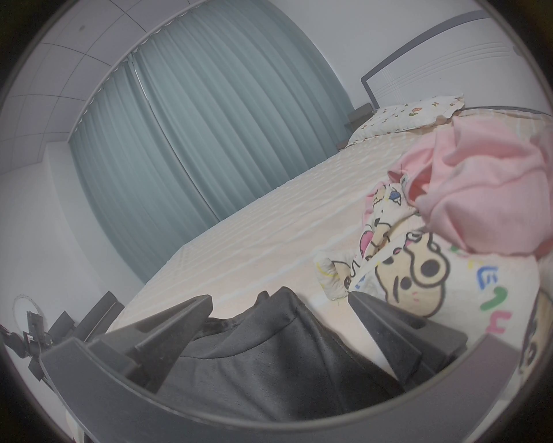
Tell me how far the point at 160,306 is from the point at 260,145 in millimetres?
1290

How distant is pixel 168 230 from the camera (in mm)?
1413

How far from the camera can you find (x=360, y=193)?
0.278 metres

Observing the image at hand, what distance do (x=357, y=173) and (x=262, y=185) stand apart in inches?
40.43

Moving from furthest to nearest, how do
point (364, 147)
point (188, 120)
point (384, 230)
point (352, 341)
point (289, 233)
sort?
1. point (188, 120)
2. point (364, 147)
3. point (289, 233)
4. point (384, 230)
5. point (352, 341)

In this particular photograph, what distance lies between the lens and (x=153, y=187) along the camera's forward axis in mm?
1249

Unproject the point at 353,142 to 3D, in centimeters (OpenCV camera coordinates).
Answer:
(53.4, -54.9, 88.2)

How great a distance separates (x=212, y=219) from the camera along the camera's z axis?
140.2 centimetres

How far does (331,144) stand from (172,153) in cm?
152.0

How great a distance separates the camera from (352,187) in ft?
1.066

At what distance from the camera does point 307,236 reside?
0.838 ft

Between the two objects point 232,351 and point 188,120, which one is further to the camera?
point 188,120

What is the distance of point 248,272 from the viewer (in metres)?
0.258

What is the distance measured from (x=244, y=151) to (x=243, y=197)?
0.414m

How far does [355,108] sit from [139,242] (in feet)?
9.214

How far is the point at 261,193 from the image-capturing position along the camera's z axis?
1.355m

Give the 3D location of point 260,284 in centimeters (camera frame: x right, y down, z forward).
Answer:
(-2.3, 9.2, 21.0)

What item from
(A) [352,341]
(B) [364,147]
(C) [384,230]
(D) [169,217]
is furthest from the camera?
(D) [169,217]

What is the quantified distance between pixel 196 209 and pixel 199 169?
39.1cm

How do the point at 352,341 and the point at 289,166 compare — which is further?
the point at 289,166

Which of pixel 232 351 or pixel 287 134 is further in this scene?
pixel 287 134

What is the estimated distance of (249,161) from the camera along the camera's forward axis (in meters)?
1.259

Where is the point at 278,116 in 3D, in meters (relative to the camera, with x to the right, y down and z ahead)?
(0.027, -0.920, 1.143)
